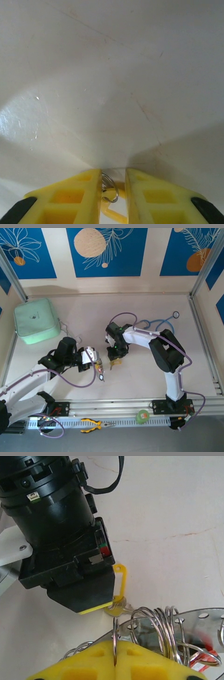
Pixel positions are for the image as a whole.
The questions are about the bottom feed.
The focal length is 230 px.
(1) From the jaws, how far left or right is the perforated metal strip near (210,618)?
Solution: Right by 5 cm.
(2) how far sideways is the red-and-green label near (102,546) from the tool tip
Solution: Left by 1 cm.
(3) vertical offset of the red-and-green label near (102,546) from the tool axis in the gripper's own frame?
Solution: Up by 2 cm.
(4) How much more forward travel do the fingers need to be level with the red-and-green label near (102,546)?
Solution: 8 cm.
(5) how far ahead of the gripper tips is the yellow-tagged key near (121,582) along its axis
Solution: 16 cm.
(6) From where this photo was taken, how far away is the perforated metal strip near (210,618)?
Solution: 12 cm.
